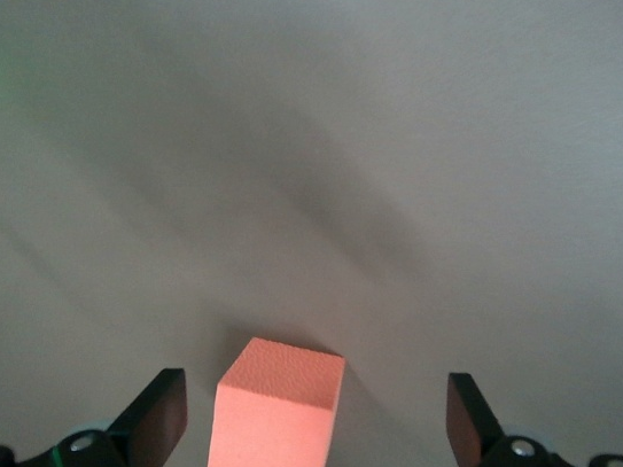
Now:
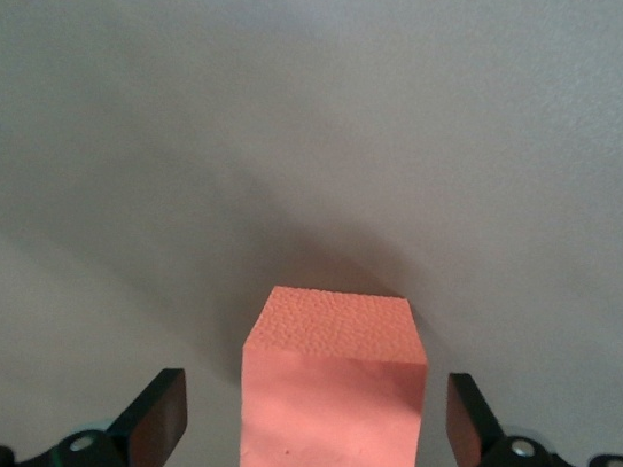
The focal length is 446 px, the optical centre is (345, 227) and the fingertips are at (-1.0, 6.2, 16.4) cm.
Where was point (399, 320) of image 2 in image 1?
[329, 376]
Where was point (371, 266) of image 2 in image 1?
[321, 331]
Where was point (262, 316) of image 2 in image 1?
[236, 361]
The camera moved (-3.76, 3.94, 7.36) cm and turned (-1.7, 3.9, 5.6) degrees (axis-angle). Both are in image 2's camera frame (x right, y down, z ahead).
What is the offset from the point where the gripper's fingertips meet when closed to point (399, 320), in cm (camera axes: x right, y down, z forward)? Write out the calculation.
Same point in image 1: (329, 376)
Lens distortion: small
Without the rotation = (329, 376) rotated by (1.7, -3.9, -5.6) degrees = (313, 364)
Parallax in x = 313 - 399 = -86 px
Pixels from centre = 313 - 345 = -32 px
Depth = (focal length · move right - pixels from centre · move ahead) / parallax = (446 · (-3.76) - (-32) · 7.36) / (-86) = (-1676.96 - (-235.52)) / (-86) = -1441.44 / (-86) = 16.8 cm
Right of the camera = (x - centre x) · depth / focal length = (399 - 345) · 16.8 / 446 = 2.0 cm
Down from the camera = (y - centre y) · depth / focal length = (320 - 227) · 16.8 / 446 = 3.5 cm
From the fingertips = (right, down, depth) - fingertips = (2.0, 3.5, 16.8) - (-1.0, 6.2, 16.4) = (3.0, -2.7, 0.4) cm
Between the fingers? no
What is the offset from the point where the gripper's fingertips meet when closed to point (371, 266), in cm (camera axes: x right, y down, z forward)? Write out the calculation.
Same point in image 1: (321, 331)
Lens distortion: small
Without the rotation = (321, 331) rotated by (1.7, -3.9, -5.6) degrees = (300, 321)
Parallax in x = 300 - 371 = -71 px
Pixels from centre = 300 - 345 = -45 px
Depth = (focal length · move right - pixels from centre · move ahead) / parallax = (446 · (-3.76) - (-45) · 7.36) / (-71) = (-1676.96 - (-331.2)) / (-71) = -1345.76 / (-71) = 19.0 cm
Right of the camera = (x - centre x) · depth / focal length = (371 - 345) · 19.0 / 446 = 1.1 cm
Down from the camera = (y - centre y) · depth / focal length = (266 - 227) · 19.0 / 446 = 1.7 cm
From the fingertips = (right, down, depth) - fingertips = (1.1, 1.7, 19.0) - (-1.0, 6.2, 16.4) = (2.1, -4.5, 2.6) cm
Between the fingers? no
